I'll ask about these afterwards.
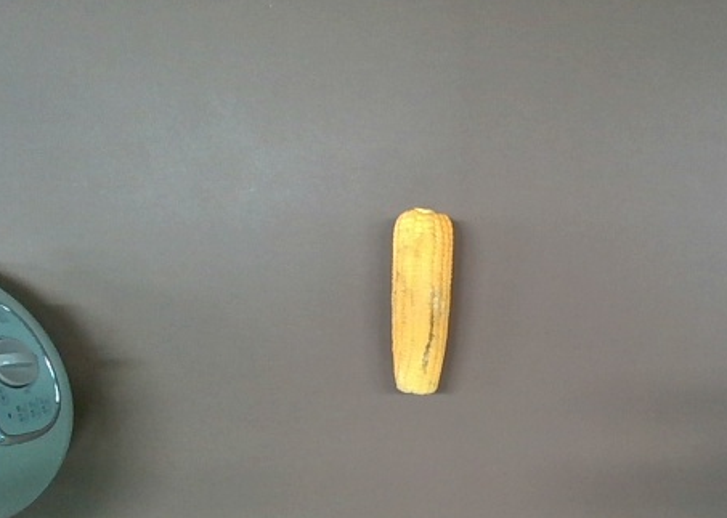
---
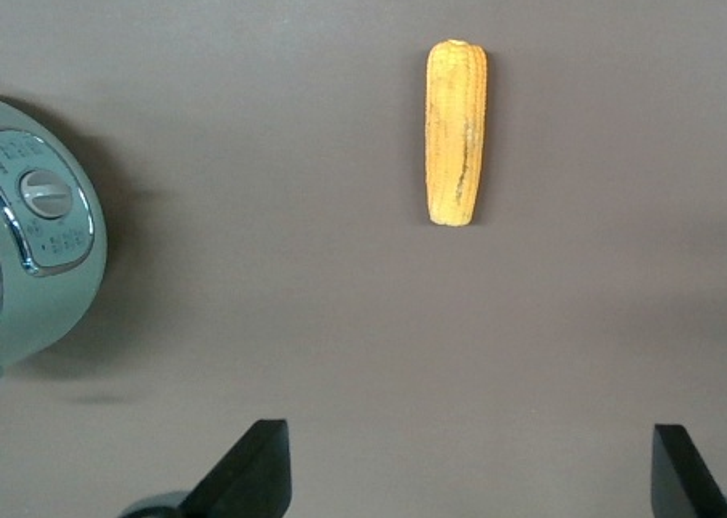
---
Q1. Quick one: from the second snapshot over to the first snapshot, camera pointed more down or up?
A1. Up

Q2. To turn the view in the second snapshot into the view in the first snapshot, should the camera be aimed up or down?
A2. Up

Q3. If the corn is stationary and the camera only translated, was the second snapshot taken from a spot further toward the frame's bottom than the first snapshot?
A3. Yes

